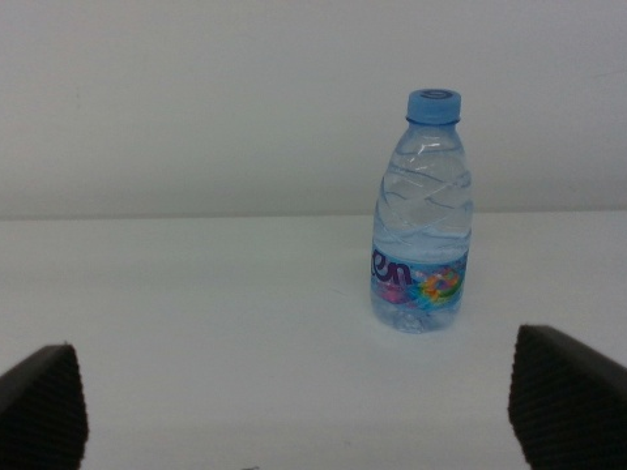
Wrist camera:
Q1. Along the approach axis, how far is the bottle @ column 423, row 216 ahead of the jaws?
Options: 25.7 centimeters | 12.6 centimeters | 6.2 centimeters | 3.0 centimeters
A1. 25.7 centimeters

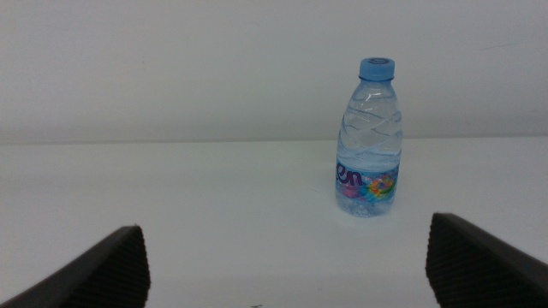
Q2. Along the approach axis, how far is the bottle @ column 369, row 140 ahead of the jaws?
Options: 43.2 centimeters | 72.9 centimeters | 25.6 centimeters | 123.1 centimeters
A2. 25.6 centimeters

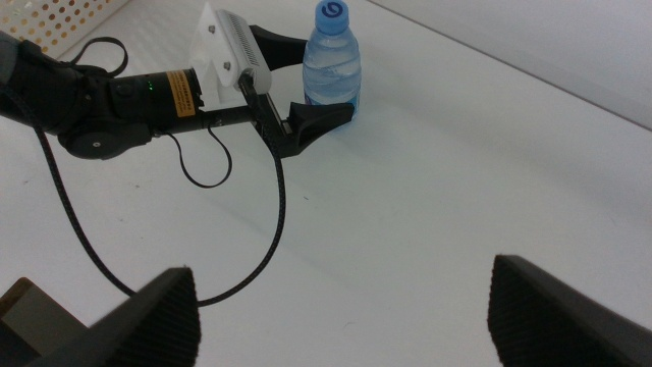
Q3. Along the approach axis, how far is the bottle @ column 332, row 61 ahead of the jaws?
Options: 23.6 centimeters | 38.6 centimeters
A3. 38.6 centimeters

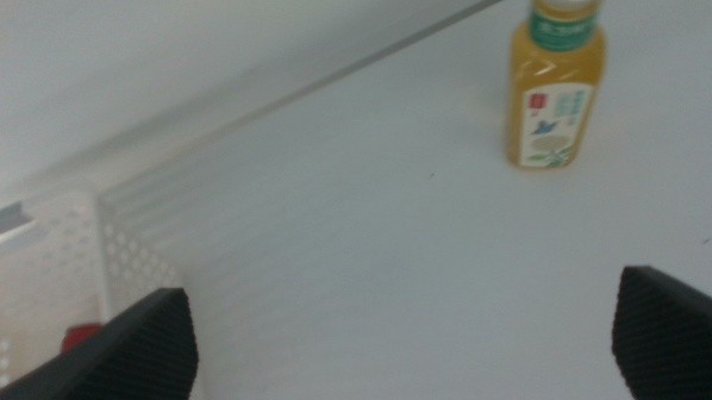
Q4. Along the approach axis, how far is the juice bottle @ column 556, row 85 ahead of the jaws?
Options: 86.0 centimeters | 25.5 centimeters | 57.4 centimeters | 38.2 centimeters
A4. 25.5 centimeters

